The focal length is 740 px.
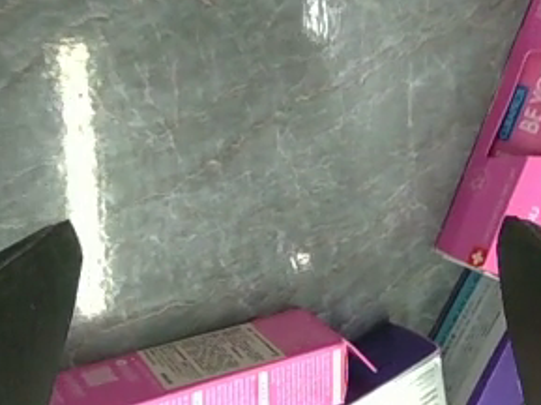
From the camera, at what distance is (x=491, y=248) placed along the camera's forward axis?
369 millimetres

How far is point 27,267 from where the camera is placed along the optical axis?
12.4 centimetres

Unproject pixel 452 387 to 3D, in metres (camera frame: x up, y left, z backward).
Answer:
(-0.097, -0.096, -0.390)

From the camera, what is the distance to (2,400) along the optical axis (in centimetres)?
11.5

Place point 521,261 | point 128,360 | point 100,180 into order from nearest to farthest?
point 521,261 → point 100,180 → point 128,360

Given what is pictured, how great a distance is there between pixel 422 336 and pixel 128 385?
156 millimetres

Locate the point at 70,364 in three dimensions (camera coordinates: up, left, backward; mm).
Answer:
(-65, 80, -303)

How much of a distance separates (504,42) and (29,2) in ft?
0.821

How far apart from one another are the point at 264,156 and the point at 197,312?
7.5 centimetres

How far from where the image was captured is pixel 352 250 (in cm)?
36.9

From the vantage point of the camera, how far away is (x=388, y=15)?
0.341 meters

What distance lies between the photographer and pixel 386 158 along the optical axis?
364mm

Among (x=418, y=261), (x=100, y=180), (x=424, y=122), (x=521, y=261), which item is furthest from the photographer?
(x=418, y=261)

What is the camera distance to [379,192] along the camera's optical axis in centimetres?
36.8

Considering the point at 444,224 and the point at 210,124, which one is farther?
the point at 444,224

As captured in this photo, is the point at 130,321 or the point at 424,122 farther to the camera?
the point at 424,122

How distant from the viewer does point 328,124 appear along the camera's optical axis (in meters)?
0.339

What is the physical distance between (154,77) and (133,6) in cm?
2.9

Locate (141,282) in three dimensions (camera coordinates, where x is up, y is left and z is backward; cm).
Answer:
(-3.3, 5.3, -31.0)

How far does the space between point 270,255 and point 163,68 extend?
0.338ft

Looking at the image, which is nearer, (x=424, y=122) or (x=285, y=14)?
(x=285, y=14)

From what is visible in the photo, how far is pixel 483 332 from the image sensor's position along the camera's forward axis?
0.391 m

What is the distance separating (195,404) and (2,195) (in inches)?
4.26
